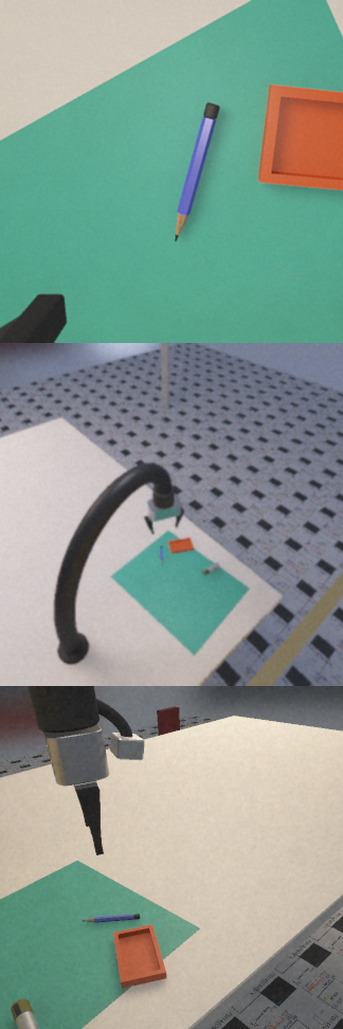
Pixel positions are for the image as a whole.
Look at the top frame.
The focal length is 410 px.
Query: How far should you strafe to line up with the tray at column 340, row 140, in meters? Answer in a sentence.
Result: The side offset from the fingertips to the tray at column 340, row 140 works out to 0.07 m to the right.
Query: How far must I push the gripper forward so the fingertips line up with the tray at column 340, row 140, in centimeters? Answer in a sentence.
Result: The along-axis distance from the fingertips to the tray at column 340, row 140 works out to 15 cm.
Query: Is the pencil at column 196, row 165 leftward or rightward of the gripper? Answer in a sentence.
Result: Aligning the TCP with the pencil at column 196, row 165 requires a shift to the left.
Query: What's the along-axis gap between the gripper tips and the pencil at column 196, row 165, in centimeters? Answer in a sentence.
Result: The along-axis distance from the fingertips to the pencil at column 196, row 165 works out to 15 cm.
